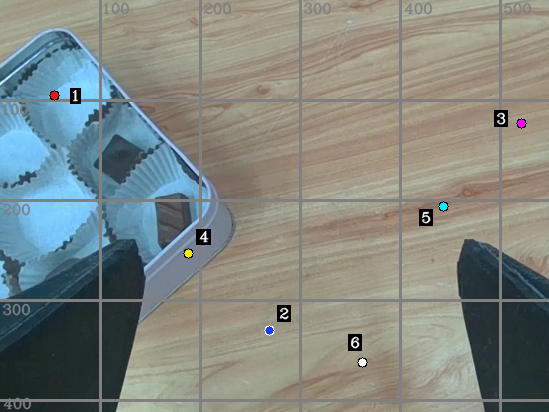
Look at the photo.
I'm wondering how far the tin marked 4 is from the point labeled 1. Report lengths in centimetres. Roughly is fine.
roughly 16 cm
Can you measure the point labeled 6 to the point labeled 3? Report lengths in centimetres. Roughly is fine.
roughly 19 cm
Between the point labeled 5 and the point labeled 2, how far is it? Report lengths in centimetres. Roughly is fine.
roughly 14 cm
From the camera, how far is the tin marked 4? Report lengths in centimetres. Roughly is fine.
roughly 36 cm
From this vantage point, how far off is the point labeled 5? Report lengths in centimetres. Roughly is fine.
roughly 38 cm
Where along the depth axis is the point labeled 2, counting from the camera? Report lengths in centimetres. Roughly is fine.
roughly 38 cm
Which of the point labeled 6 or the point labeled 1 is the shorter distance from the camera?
the point labeled 6
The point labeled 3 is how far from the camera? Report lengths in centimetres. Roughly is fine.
roughly 39 cm
